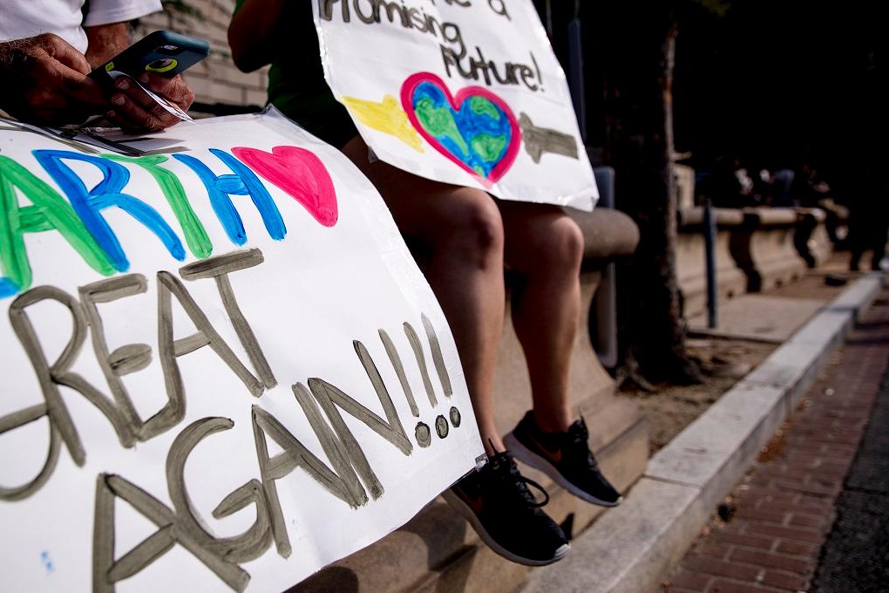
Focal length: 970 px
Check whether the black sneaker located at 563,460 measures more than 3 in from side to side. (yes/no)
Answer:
yes
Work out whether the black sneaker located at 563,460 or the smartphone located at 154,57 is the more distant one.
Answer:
the black sneaker
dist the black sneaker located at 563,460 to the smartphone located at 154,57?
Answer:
87.5 cm
